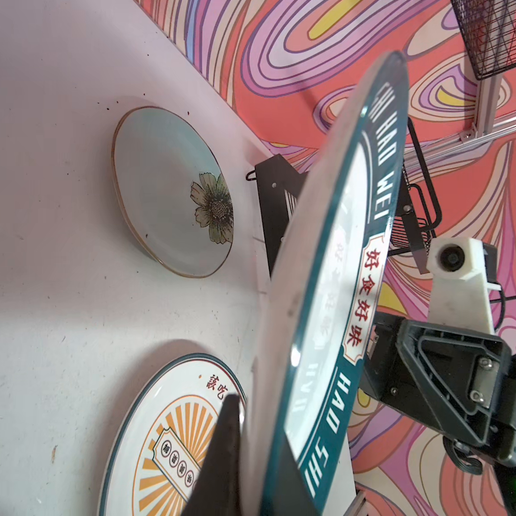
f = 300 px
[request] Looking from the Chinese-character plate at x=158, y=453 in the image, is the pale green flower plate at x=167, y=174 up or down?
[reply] Up.
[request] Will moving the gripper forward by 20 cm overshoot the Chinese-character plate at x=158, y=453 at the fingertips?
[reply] Yep.
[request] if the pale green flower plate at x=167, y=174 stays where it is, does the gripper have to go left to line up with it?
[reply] Yep.
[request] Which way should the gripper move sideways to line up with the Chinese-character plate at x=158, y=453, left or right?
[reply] Left.
